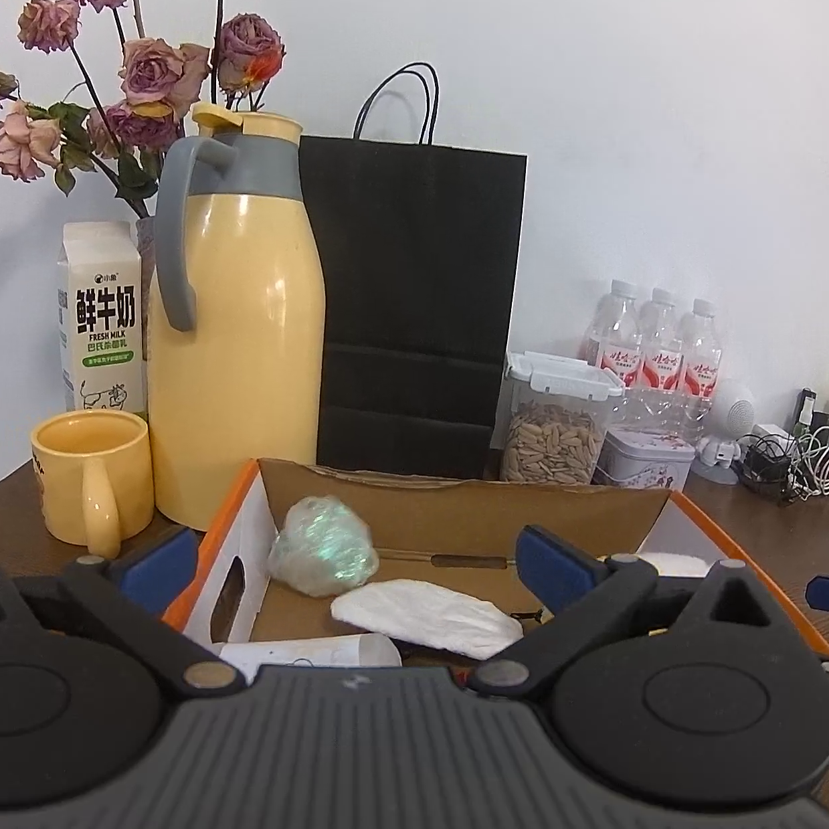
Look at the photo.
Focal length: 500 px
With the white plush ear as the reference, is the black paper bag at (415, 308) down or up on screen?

Up

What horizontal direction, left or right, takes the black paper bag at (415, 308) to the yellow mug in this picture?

Left

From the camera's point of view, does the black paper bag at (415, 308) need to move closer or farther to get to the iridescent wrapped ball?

Closer

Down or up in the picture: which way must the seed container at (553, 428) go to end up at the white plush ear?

Down

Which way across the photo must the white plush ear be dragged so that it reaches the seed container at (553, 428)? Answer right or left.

Right

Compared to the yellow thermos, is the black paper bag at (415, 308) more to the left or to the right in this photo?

Right

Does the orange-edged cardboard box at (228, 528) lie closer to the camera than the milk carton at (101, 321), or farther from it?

Closer

